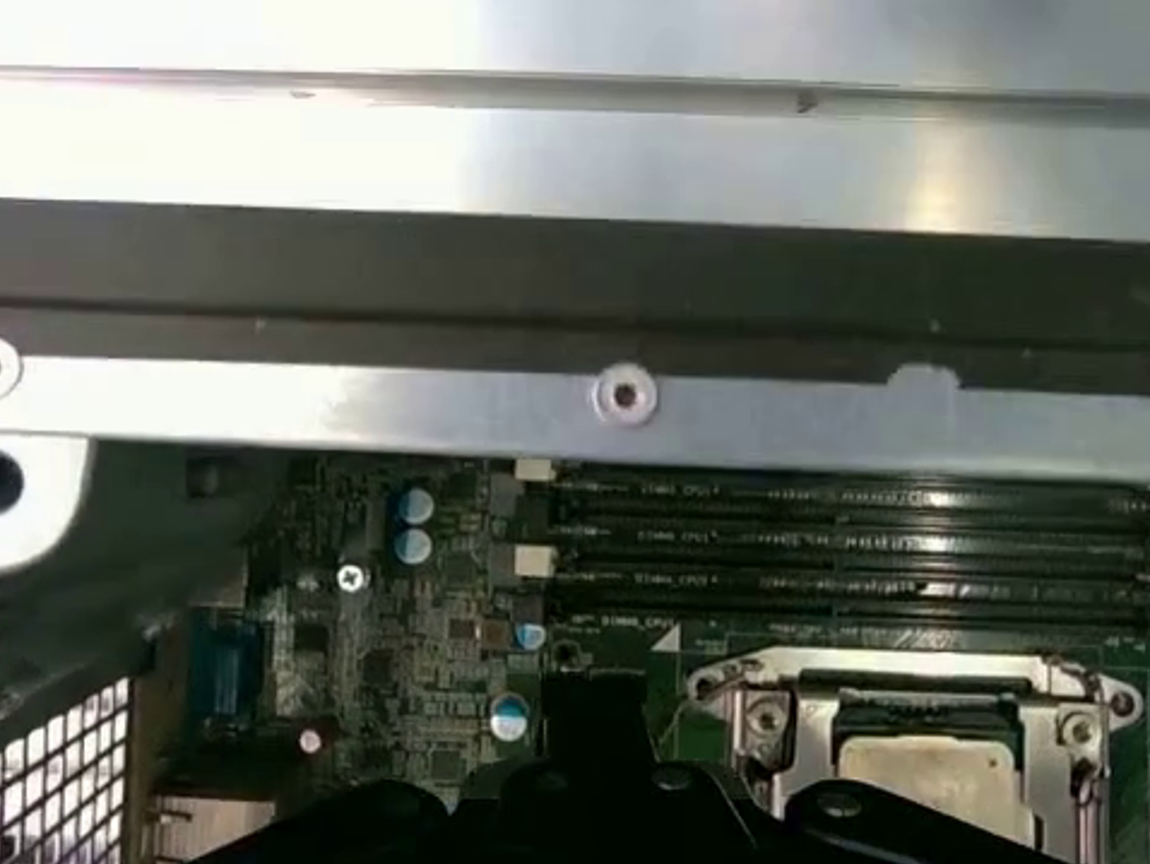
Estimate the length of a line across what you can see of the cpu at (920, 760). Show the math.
True size ≈ 3.9 cm
Edges: (856, 737), (1023, 797)
Apparent size = √((1023 - 856)² + (797 - 737)²) = 177 px
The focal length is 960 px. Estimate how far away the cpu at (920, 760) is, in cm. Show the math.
Depth = focal length × true size / apparent size = 960 × 3.9 / 177 = 21.2 cm
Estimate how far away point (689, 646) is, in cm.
21.7
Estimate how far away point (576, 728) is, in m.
0.135
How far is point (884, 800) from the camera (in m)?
0.109
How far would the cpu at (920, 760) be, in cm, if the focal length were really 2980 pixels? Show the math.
Depth = focal length × true size / apparent size = 2980 × 3.9 / 177 = 65.7 cm
